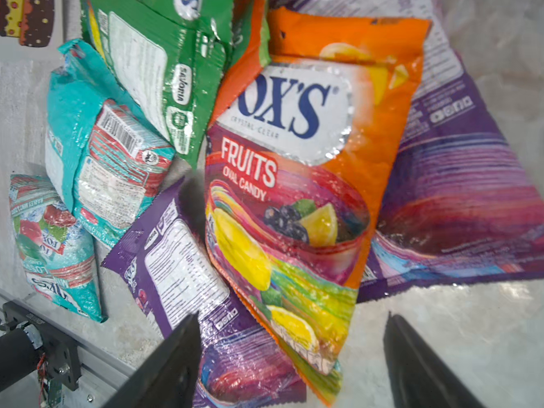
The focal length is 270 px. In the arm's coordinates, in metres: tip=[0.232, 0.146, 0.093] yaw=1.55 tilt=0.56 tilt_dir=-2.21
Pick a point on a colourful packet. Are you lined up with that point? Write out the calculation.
Colourful packet: at (304, 139)
Going straight down, the gripper lands at: (318, 291)
Gap right in the picture: about -0.005 m
Gap up in the picture: about 0.060 m
Picture right, in the arm's axes = (cos(yaw), sin(yaw)) = (cos(1.55), sin(1.55)) = (0.021, 1.000)
Picture up, in the arm's axes = (-sin(yaw), cos(yaw)) = (-1.000, 0.021)
Move = gap right * picture right + gap up * picture up = -0.005 * (0.021, 1.000) + 0.060 * (-1.000, 0.021) = (-0.060, -0.004) m
Goal = tip + move = (0.232, 0.146) + (-0.060, -0.004) = (0.172, 0.142) m
Length of the move = sqrt((-0.060)^2 + (-0.004)^2) = 0.060 m
Lined up (within 0.02 m)? 0.060 >= 0.02, so no
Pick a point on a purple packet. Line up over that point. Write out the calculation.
Purple packet: at (466, 226)
Going straight down, the gripper lands at: (318, 291)
Gap right in the picture: about 0.054 m
Gap up in the picture: about 0.026 m
Picture right, in the arm's axes = (cos(yaw), sin(yaw)) = (cos(1.55), sin(1.55)) = (0.021, 1.000)
Picture up, in the arm's axes = (-sin(yaw), cos(yaw)) = (-1.000, 0.021)
Move = gap right * picture right + gap up * picture up = 0.054 * (0.021, 1.000) + 0.026 * (-1.000, 0.021) = (-0.025, 0.055) m
Goal = tip + move = (0.232, 0.146) + (-0.025, 0.055) = (0.207, 0.201) m
Length of the move = sqrt((-0.025)^2 + 0.055^2) = 0.060 m
Lined up before the move (within 0.02 m)? 0.060 >= 0.02, so no
